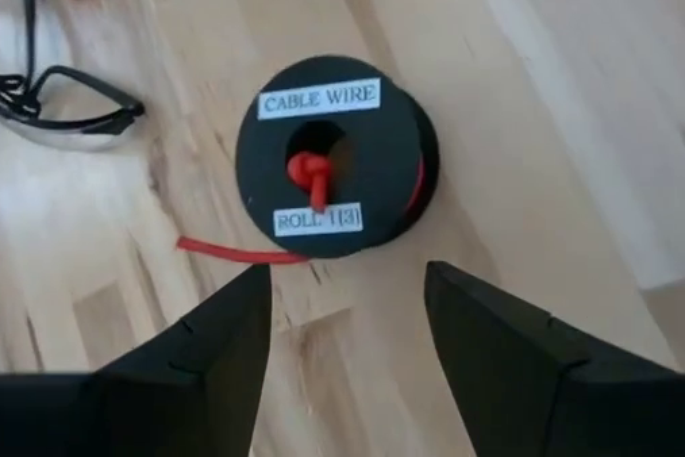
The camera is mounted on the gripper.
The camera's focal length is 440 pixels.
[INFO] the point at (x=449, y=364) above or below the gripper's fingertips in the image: below
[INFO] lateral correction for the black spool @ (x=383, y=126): right
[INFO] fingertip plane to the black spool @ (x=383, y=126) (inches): 1.5
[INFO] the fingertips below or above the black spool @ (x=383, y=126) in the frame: below
